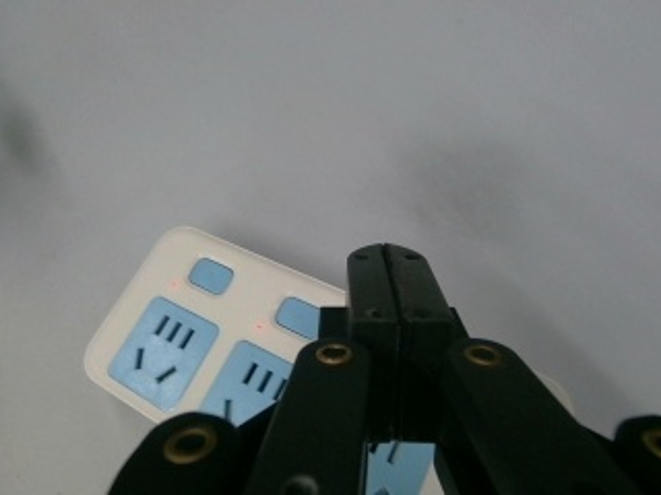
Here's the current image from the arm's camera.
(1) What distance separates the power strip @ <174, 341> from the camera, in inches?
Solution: 6.5 in
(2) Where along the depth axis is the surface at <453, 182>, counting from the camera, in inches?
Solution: 7.8 in
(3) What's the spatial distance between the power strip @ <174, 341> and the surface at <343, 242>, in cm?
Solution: 8.1 cm
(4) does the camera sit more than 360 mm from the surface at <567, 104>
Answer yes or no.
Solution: no
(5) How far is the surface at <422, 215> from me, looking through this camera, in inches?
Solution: 7.7 in
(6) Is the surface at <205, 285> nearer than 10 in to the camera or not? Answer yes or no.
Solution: yes
